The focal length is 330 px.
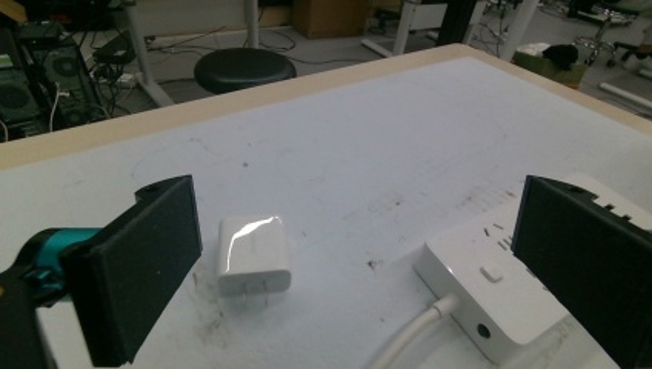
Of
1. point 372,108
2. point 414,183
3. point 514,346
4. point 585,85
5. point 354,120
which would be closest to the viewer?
point 514,346

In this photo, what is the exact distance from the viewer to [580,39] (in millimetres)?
2772

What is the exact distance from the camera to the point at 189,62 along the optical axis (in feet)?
6.385

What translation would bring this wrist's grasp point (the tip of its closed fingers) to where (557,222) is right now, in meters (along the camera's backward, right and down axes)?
(0.030, 0.049, 0.002)

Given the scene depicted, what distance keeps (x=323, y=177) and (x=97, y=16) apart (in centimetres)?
253.3

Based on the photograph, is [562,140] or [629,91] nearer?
[562,140]

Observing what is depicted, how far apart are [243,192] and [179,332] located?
0.416 feet

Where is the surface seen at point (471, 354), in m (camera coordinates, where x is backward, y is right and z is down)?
(-0.212, 0.093, 0.109)

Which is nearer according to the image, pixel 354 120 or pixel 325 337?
pixel 325 337

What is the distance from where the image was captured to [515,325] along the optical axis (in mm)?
198

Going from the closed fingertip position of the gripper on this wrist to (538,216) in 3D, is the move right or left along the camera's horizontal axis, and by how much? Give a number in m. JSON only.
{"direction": "right", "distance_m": 0.048}

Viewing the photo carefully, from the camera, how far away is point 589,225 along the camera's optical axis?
0.074m

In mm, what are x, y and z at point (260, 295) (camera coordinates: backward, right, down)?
(-226, -44, 75)

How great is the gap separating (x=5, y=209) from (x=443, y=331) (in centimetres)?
33.6

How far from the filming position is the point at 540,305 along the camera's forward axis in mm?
211

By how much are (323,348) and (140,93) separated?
175.1cm

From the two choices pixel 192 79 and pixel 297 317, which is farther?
pixel 192 79

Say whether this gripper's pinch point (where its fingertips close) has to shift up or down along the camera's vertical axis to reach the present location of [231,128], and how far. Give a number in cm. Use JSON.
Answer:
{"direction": "up", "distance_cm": 7.0}

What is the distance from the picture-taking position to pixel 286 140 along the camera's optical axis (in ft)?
1.194

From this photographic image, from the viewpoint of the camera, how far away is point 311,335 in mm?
210

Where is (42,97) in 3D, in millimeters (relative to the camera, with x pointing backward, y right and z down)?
(-1163, -998, -306)

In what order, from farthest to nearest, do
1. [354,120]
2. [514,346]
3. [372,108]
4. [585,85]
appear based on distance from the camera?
[585,85]
[372,108]
[354,120]
[514,346]

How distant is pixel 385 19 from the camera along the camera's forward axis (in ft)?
9.436

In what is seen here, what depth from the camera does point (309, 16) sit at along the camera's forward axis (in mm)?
2397

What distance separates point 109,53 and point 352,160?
6.657ft

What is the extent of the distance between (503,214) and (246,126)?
27.1 centimetres

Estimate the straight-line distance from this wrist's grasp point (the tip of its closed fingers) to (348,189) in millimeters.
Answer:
202
